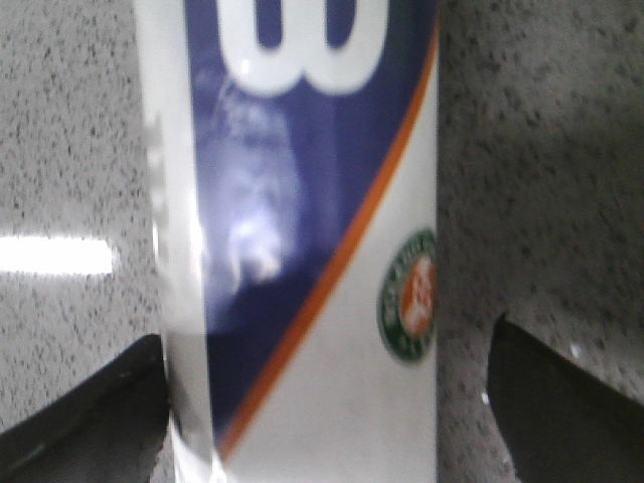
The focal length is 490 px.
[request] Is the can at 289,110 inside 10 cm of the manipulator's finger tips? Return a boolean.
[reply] true
